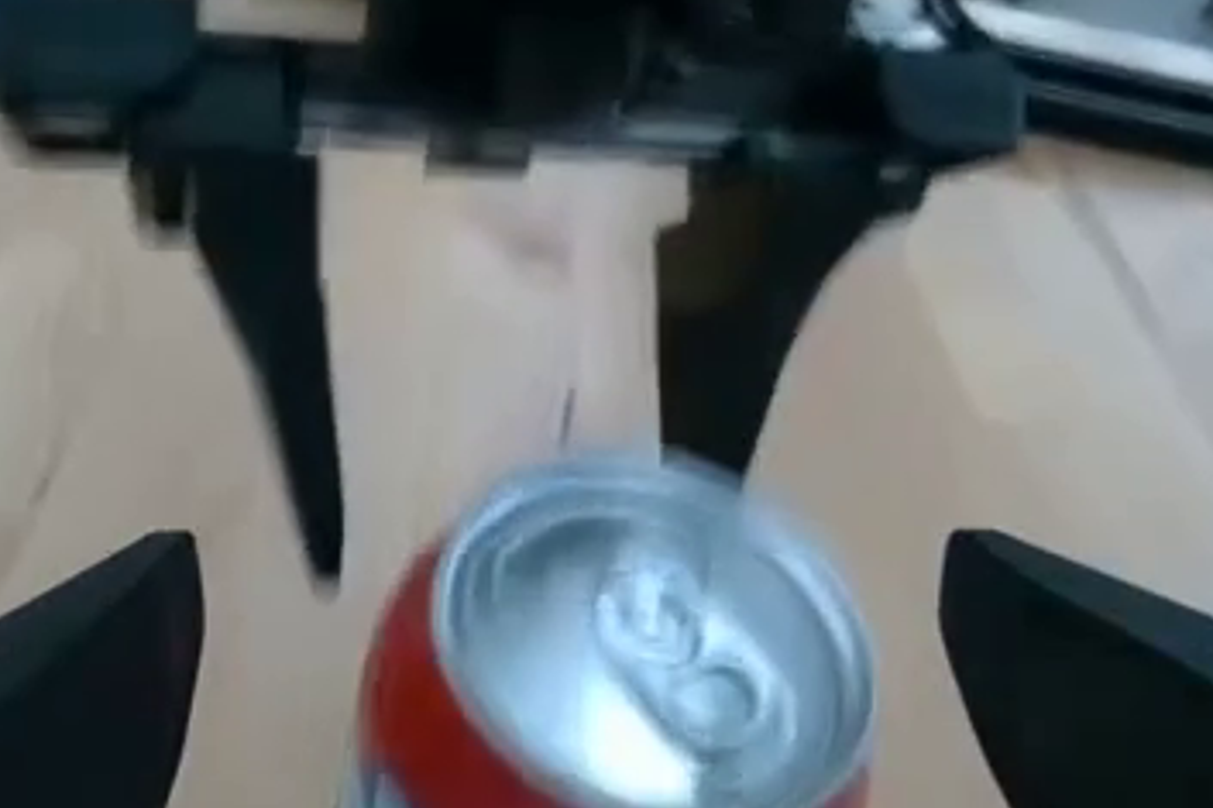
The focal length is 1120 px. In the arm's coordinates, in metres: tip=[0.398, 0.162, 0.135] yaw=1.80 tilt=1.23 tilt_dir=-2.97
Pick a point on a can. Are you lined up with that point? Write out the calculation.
Can: at (599, 802)
Where the gripper would land if lowered vertically: (533, 703)
Offset right in the picture ≈ 0.007 m
Offset up in the picture ≈ -0.011 m
Picture right, in the arm's axes = (cos(yaw), sin(yaw)) = (cos(1.80), sin(1.80)) = (-0.227, 0.974)
Picture up, in the arm's axes = (-sin(yaw), cos(yaw)) = (-0.974, -0.227)
Move = offset right * picture right + offset up * picture up = 0.007 * (-0.227, 0.974) + (-0.011) * (-0.974, -0.227) = (0.009, 0.009) m
Target = tip + move = (0.398, 0.162) + (0.009, 0.009) = (0.407, 0.171) m
Distance to move = sqrt(0.009^2 + 0.009^2) = 0.013 m
Lined up (within 0.02 m)? 0.013 < 0.02, so yes
